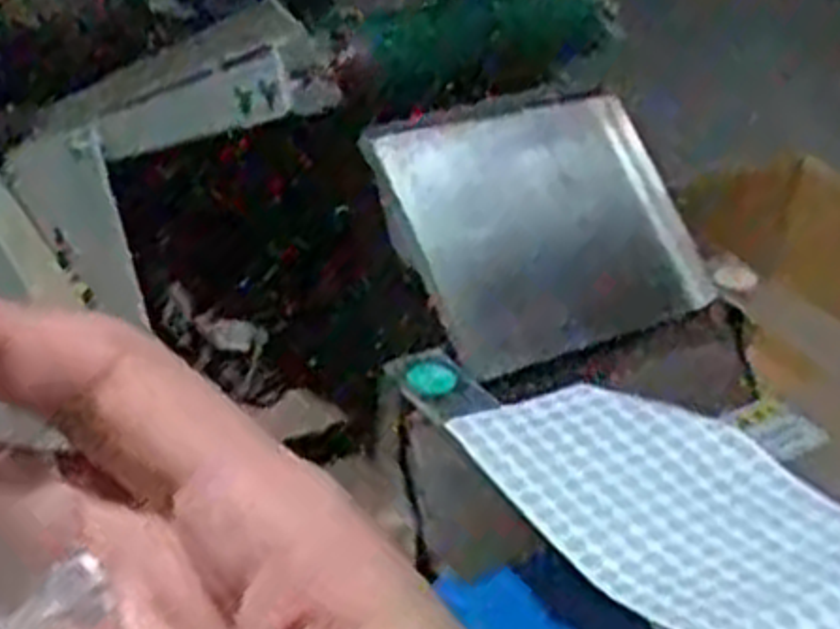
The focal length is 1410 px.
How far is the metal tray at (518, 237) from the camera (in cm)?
82.8
